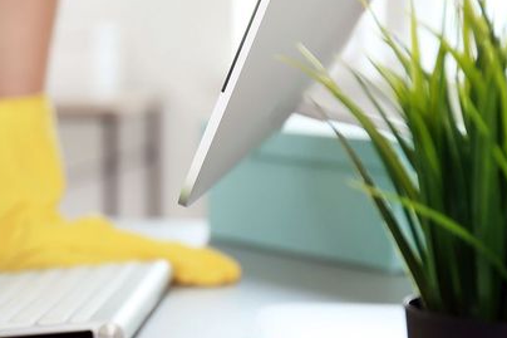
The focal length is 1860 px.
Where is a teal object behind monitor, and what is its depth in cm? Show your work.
Position in the image: (304, 200)
Edges: (224, 180), (389, 235)
Span in the image = √((389 − 224)² + (235 − 180)²) = 174 px
True span ≈ 15.2 cm
Distance from the camera = focal length × true span / span in the image = 1860 × 15.2 / 174 = 162.5 cm
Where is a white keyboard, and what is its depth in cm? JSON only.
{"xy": [58, 302], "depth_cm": 128.6}
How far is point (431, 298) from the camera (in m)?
0.854
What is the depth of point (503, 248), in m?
0.830
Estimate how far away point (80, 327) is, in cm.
118.5
